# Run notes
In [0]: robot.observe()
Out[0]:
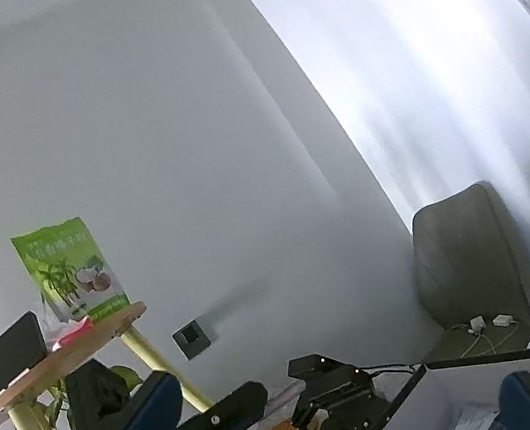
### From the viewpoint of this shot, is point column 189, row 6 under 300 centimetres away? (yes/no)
Yes.

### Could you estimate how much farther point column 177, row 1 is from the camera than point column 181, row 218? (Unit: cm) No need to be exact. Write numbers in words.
Thirty centimetres.

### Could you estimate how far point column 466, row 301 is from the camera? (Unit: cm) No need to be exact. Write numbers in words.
One hundred sixteen centimetres.

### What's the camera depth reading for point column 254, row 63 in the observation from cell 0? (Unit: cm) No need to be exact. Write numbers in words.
One hundred forty-two centimetres.

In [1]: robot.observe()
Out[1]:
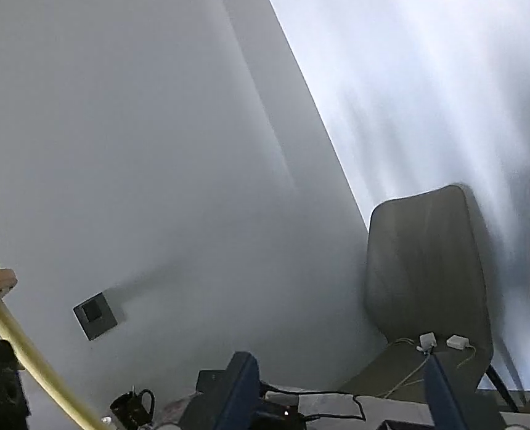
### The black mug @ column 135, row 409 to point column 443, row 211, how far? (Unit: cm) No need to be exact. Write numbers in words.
Ninety-nine centimetres.

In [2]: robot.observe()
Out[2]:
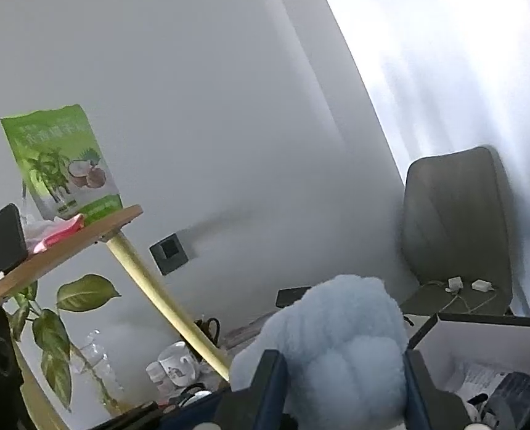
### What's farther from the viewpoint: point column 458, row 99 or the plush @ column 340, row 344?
Point column 458, row 99.

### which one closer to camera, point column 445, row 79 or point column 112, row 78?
Point column 112, row 78.

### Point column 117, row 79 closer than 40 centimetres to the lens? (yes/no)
No.

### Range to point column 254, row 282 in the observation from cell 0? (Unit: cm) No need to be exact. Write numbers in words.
One hundred eleven centimetres.

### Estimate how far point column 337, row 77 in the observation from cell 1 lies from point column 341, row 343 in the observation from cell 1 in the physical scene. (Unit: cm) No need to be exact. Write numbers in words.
Eighty-nine centimetres.

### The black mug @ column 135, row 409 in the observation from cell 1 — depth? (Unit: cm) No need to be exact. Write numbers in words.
Seventy-two centimetres.

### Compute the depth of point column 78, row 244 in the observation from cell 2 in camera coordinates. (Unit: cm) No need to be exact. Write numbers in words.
Thirty-four centimetres.

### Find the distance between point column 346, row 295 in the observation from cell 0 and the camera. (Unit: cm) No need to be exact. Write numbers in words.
One hundred twenty-one centimetres.

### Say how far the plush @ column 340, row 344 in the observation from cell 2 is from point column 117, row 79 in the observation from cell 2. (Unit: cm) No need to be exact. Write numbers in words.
One hundred three centimetres.

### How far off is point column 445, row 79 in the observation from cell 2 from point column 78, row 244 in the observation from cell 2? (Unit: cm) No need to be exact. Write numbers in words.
One hundred twenty-three centimetres.

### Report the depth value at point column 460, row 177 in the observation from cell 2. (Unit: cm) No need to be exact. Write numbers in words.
One hundred fifteen centimetres.

